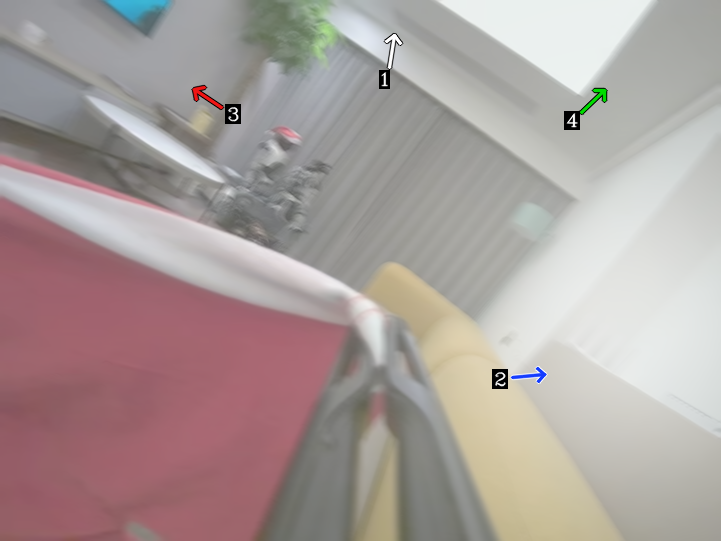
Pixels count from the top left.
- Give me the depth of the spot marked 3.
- The spot marked 3 sits about 3.07 m away.
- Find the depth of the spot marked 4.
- 2.42 m.
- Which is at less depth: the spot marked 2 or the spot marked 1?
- That would be the spot marked 2.
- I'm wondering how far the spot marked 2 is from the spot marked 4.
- Close to 2.09 m.
